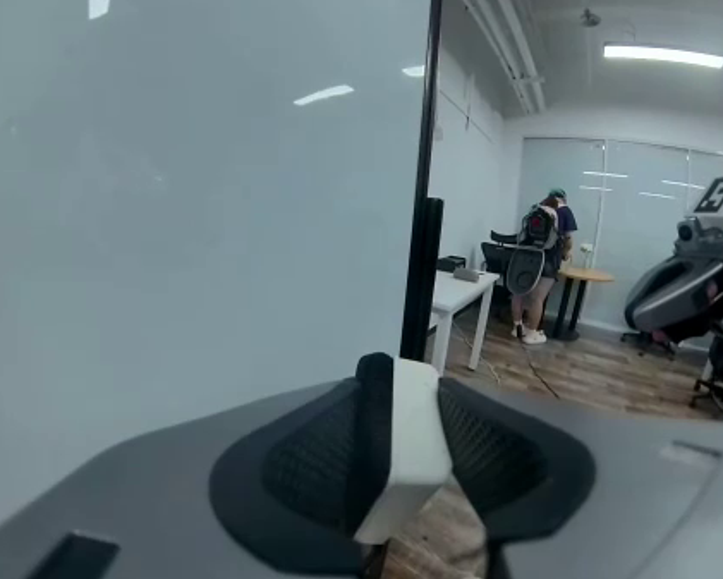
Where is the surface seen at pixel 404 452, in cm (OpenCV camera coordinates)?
(1.6, 6.6, 9.7)

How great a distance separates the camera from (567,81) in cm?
202.6

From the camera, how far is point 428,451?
0.099 metres

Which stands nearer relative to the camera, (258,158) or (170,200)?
(170,200)

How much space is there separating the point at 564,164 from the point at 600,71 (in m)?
1.398

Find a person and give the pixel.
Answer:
(540, 244)

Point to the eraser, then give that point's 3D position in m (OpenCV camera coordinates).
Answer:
[407, 435], at (0.018, 0.062, 0.103)

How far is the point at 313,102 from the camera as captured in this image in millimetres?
130

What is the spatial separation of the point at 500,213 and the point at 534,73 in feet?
5.766

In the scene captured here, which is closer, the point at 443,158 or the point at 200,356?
the point at 200,356

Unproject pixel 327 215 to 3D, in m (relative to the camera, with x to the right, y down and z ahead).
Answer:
(-0.023, -0.048, 0.164)

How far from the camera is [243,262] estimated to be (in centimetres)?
13.1

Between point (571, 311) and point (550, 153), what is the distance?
200.9 cm

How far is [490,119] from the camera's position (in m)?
2.375

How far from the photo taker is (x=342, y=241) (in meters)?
0.180

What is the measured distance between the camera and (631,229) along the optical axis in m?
2.060

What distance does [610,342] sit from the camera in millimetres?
2136

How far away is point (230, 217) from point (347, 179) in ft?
0.275

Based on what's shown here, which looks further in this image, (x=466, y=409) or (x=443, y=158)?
(x=443, y=158)
